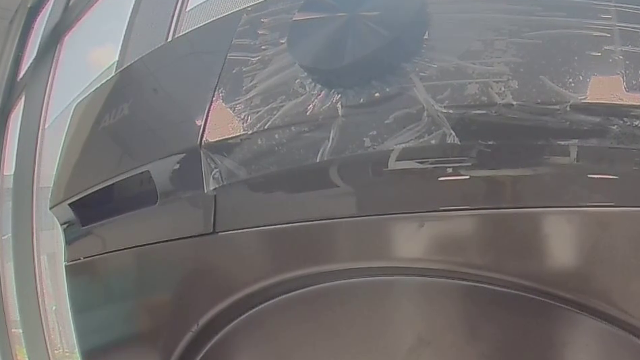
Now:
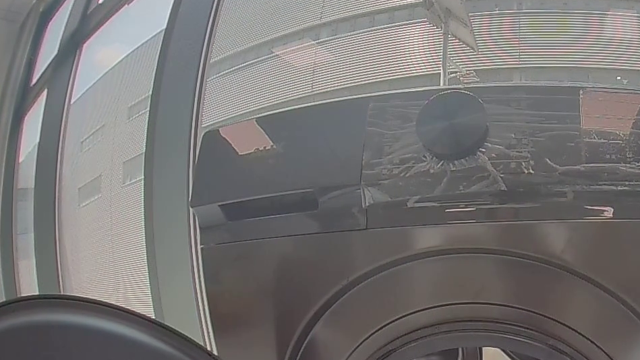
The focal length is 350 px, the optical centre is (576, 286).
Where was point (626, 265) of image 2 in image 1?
out of view
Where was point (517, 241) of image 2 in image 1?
[482, 251]
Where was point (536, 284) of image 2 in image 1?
[524, 340]
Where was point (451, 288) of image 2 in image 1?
[357, 347]
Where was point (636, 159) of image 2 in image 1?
out of view
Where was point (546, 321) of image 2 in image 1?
out of view
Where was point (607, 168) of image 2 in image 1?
out of view
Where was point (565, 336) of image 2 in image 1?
out of view
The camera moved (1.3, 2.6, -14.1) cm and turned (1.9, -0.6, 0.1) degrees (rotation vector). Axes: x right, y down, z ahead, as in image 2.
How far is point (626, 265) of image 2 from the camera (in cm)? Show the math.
Same point in image 1: out of view, so can't triangulate
Depth by eye ≈ 28.0 cm
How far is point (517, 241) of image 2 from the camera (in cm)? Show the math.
Same point in image 1: (482, 251)
Lens distortion: small
With the camera's turn undone = (482, 251) rotated by (-1.9, 0.6, -0.1) degrees = (486, 263)
Parallax in x = 486 - 517 = -31 px
Pixels from centre = 486 - 576 = -90 px
Depth = (focal length · move right - pixels from centre · move ahead) / parallax = (350 · 1.3 - (-90) · (-14.1)) / (-31) = (455 - 1269) / (-31) = -814 / (-31) = 26.3 cm
